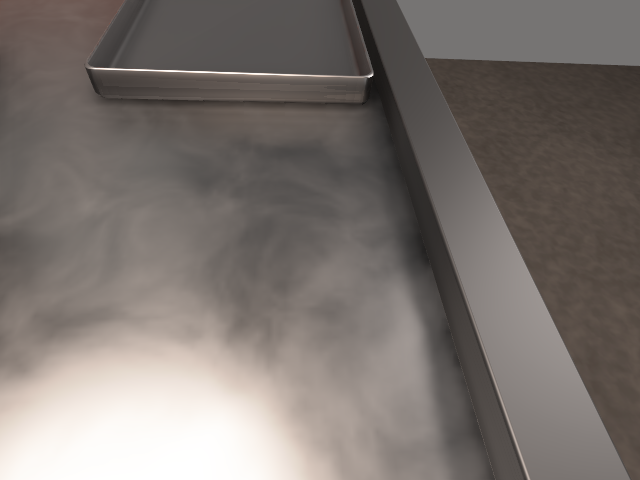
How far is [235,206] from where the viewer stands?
0.246 metres

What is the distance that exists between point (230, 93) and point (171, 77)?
4.4 centimetres

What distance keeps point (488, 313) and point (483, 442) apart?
0.055m

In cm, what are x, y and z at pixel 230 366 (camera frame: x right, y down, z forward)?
(-4.1, 5.8, 18.2)

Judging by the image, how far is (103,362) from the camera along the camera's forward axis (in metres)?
0.179

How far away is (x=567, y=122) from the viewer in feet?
6.412

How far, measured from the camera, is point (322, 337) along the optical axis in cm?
19.4

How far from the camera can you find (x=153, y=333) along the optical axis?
190 millimetres

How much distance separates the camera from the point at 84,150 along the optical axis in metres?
0.270

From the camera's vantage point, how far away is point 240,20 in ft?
1.350

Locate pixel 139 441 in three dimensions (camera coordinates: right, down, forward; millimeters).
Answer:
(-73, 82, 160)

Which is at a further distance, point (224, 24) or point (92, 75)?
point (224, 24)

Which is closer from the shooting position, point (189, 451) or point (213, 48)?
point (189, 451)

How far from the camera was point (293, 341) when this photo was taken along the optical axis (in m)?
0.192

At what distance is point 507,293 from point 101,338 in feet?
0.636

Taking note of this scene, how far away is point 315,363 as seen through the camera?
0.186m

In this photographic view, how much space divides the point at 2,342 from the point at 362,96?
0.923ft

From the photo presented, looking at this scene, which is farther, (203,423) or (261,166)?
(261,166)

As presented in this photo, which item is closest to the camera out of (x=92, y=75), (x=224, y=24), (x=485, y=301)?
(x=485, y=301)

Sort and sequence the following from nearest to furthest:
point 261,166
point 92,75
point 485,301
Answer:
point 485,301 → point 261,166 → point 92,75

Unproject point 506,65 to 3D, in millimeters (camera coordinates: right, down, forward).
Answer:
(1088, -1018, 2302)

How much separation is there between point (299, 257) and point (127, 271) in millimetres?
92

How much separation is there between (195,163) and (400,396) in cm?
19.5
